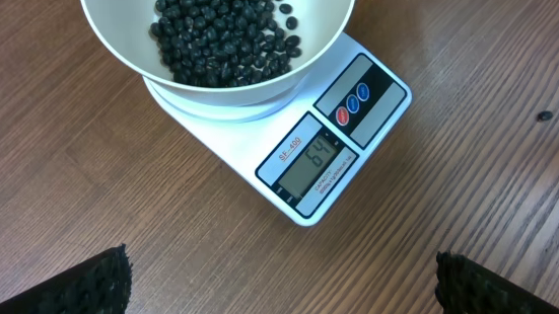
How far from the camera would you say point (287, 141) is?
It's about 26.1cm away.
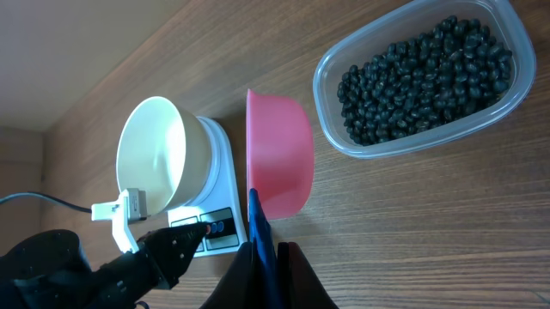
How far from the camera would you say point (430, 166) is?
It's about 27.8cm away.
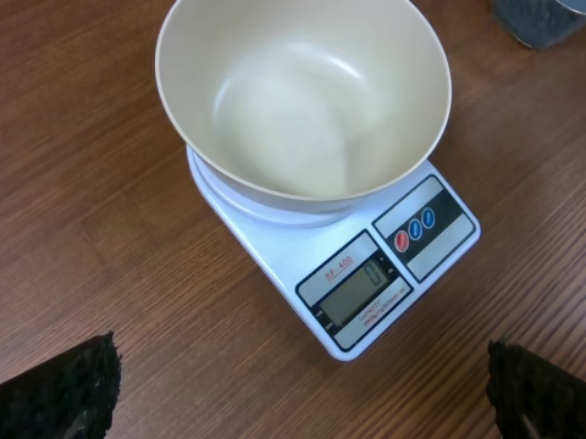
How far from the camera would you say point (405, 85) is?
It's about 26.3cm away.
